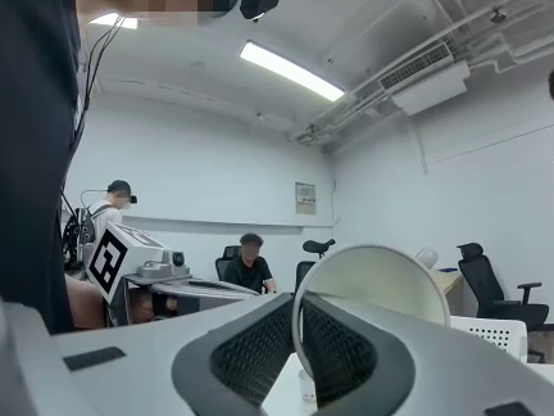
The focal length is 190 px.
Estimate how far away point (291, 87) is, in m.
2.64
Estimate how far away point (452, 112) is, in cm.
208.7
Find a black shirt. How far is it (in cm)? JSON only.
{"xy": [240, 274], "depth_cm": 191.3}
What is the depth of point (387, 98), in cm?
249.5
